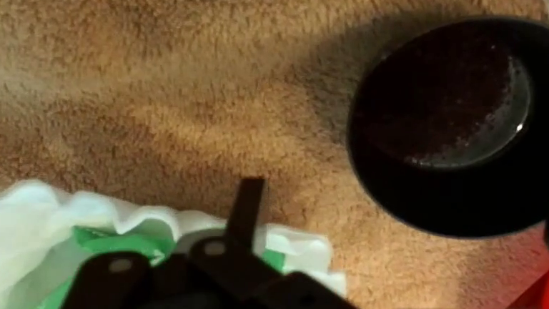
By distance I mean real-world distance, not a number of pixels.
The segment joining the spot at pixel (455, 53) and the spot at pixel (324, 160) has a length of 0.068 meters.
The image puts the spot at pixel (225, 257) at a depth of 0.114 meters.
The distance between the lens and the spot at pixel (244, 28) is 0.192 meters.
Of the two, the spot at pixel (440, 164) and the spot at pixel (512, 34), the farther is the spot at pixel (440, 164).
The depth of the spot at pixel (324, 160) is 0.221 meters.
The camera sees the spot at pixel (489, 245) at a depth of 0.238 meters.
